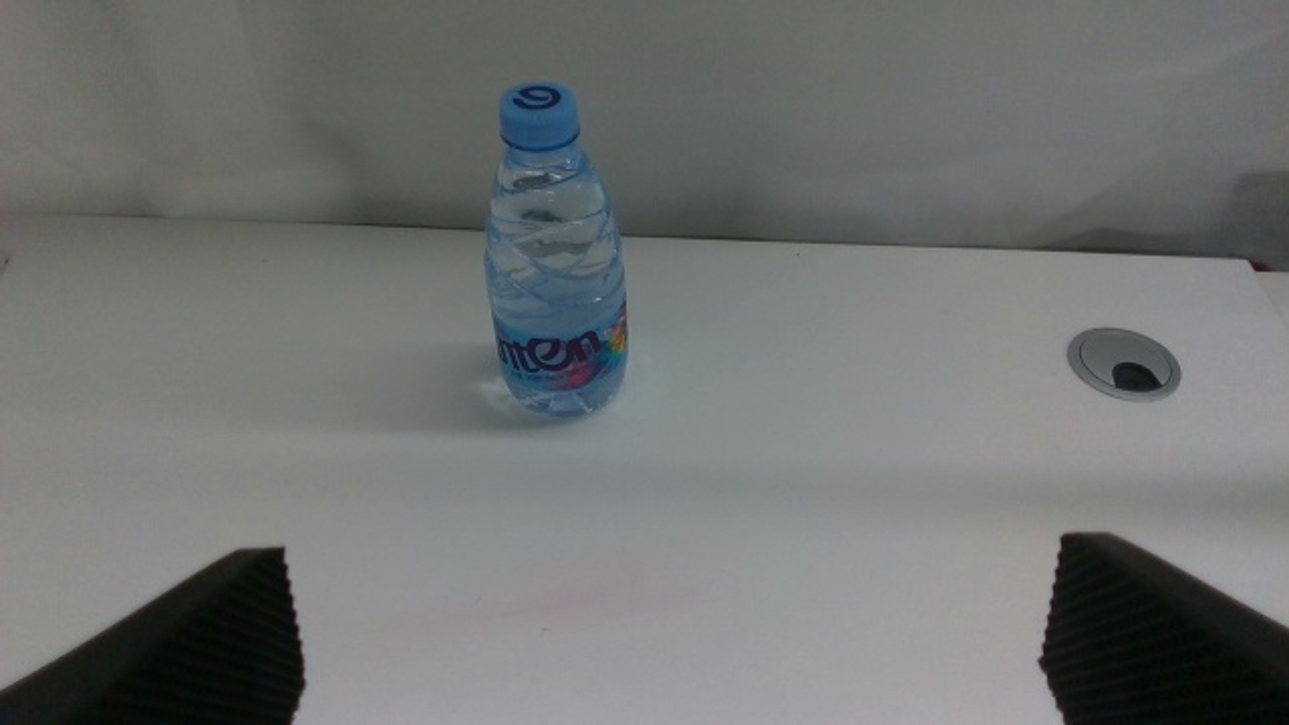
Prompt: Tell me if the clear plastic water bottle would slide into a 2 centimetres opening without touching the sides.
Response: No.

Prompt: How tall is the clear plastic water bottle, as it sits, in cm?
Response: Approximately 16.4 centimetres.

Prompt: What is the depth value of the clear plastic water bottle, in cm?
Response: Approximately 40.4 centimetres.

